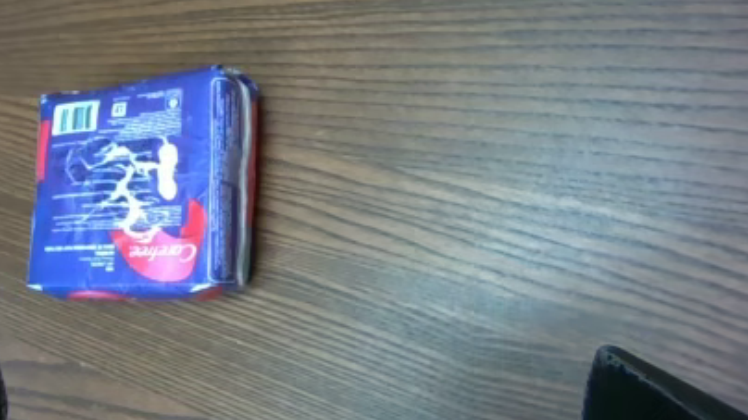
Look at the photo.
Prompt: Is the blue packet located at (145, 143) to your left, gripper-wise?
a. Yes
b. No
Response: a

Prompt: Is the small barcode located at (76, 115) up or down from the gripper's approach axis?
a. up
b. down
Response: b

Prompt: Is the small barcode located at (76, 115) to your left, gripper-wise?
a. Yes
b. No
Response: a

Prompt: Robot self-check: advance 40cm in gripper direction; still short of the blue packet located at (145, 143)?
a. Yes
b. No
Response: b

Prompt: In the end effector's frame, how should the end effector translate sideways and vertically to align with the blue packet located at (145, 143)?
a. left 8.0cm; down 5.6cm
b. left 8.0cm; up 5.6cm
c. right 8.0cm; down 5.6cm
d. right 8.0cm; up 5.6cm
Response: a

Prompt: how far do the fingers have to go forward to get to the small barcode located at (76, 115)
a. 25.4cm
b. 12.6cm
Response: a

